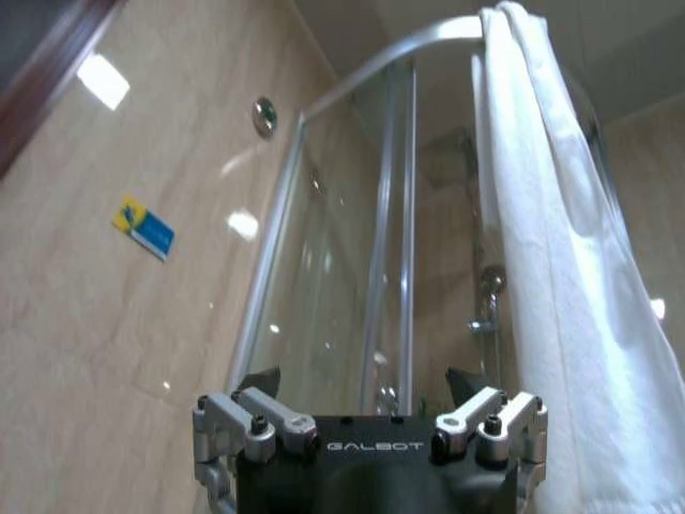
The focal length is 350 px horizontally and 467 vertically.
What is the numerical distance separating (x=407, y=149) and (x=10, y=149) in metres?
0.777

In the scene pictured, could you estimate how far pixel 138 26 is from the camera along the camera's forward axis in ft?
2.719

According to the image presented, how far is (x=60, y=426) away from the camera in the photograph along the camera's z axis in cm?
58.5

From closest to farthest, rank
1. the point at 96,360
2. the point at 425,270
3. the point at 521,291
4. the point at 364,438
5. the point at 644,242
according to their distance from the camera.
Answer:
1. the point at 364,438
2. the point at 521,291
3. the point at 96,360
4. the point at 644,242
5. the point at 425,270

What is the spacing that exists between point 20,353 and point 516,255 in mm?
811

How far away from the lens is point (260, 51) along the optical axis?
116.4 cm

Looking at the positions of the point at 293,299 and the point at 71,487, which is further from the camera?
the point at 293,299

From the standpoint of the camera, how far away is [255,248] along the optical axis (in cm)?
99.5

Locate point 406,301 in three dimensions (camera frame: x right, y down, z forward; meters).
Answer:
(0.114, 0.055, 0.687)

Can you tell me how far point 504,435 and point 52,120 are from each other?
85.3 cm

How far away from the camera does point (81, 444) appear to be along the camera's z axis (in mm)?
603

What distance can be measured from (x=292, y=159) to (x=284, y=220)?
7.36 inches

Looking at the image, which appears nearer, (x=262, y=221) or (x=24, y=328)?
(x=24, y=328)

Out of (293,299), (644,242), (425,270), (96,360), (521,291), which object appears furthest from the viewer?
(425,270)

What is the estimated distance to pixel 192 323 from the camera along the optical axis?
805 mm

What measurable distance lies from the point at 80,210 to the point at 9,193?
0.324 feet

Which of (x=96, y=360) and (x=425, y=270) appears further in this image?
(x=425, y=270)

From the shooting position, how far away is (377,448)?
123 millimetres

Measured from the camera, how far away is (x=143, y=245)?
746mm

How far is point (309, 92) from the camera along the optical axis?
1.352 metres

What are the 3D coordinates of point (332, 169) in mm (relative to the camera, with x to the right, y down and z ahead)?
(-55, -247, 1226)

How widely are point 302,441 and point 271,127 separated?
1.097 metres

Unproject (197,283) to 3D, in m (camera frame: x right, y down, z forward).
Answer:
(-0.360, 0.035, 0.832)
